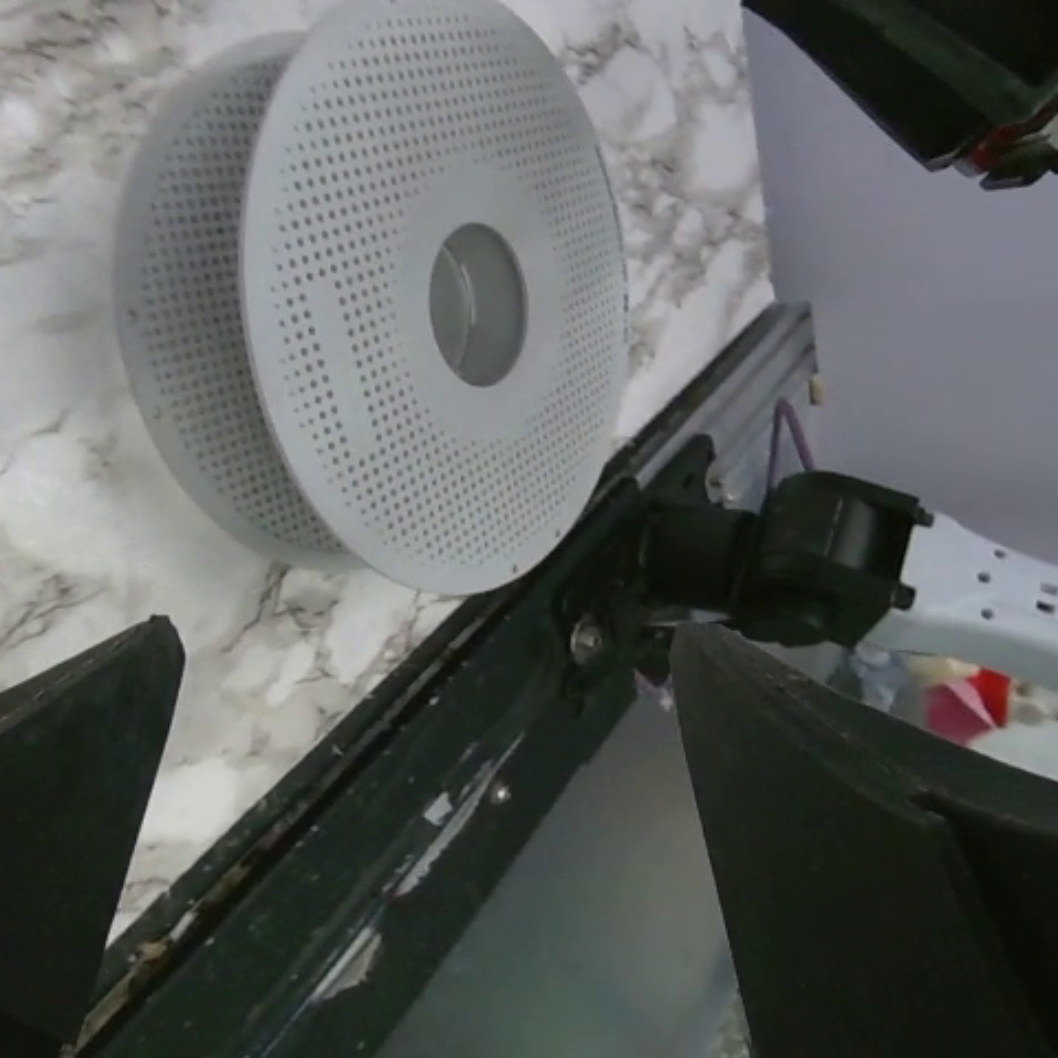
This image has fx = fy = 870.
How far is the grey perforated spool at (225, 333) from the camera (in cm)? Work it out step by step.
Real size ≈ 15.8 cm
Edges: (197, 71), (249, 546)
Size in pixels = √((249 - 197)² + (546 - 71)²) = 478 px
Distance from the camera = focal length × real size / size in pixels = 870 × 15.8 / 478 = 28.8 cm
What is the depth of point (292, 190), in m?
0.229
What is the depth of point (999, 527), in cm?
71.9
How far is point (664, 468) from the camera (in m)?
0.544
